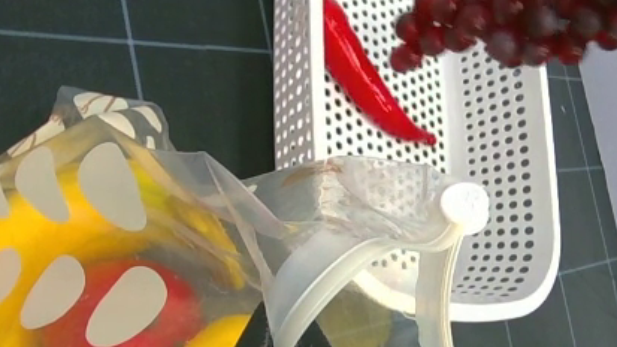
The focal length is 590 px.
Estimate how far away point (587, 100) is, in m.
0.700
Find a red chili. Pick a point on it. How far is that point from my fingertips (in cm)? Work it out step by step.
Where the fingertips would meet: pixel (284, 320), depth ~ 14.9 cm
Red chili: pixel (350, 66), depth ~ 44.0 cm
Forward = object depth - fingertip depth = 44.0 - 14.9 = 29.1 cm
Right of the fingertips ~ 4.3 cm
Down from the fingertips ~ -15.5 cm
Distance = sqrt(forward**2 + right**2 + down**2) = sqrt(29.1**2 + 4.3**2 + (-15.5)**2) = 33.2 cm
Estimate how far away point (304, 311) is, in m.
0.121
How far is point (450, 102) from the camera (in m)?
0.536
